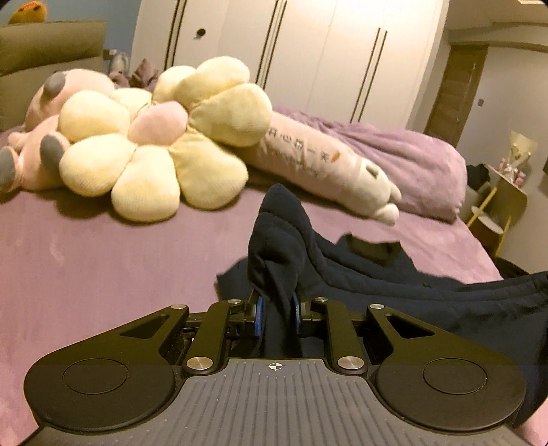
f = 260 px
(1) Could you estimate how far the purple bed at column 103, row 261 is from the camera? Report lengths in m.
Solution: ~0.349 m
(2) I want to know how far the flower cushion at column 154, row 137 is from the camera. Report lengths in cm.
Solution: ~52.0 cm
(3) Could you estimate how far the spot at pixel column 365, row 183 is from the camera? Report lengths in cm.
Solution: ~60.2 cm
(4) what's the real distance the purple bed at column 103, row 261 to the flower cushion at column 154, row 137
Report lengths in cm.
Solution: ~31.2 cm
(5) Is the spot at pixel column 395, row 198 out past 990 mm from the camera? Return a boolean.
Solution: False
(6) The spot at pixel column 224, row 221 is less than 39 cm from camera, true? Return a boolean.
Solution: False
